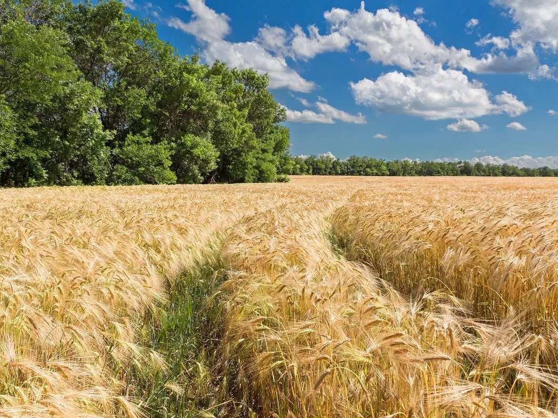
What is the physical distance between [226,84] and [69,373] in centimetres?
4108

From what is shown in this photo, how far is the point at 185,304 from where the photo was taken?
276cm

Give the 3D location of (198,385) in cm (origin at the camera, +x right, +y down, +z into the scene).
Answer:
(-50, 110, 187)

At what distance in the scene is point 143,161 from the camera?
88.0ft

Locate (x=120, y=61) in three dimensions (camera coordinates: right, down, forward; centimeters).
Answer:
(-1354, -1262, 2607)

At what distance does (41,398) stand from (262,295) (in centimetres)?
133

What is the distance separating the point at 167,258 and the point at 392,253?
270 centimetres

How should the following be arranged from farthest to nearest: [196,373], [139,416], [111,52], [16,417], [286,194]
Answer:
[111,52], [286,194], [196,373], [139,416], [16,417]

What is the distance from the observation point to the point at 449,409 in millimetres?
1144

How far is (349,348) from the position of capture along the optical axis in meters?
1.50

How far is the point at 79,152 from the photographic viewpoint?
76.9 feet

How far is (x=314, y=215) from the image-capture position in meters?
6.80

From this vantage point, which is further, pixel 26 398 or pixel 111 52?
pixel 111 52

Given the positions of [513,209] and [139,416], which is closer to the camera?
[139,416]

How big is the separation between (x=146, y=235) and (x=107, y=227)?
3.79ft

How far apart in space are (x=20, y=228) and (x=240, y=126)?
3459 cm

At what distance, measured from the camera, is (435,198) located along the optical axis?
9795 millimetres

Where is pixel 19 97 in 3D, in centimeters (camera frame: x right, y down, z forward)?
(-1735, -749, 2066)

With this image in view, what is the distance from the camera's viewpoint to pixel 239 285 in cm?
267

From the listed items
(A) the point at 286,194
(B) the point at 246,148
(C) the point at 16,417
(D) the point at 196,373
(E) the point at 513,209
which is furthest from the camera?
(B) the point at 246,148

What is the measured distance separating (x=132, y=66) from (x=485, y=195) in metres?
29.6

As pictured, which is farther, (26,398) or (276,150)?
(276,150)

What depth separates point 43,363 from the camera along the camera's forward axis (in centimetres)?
161
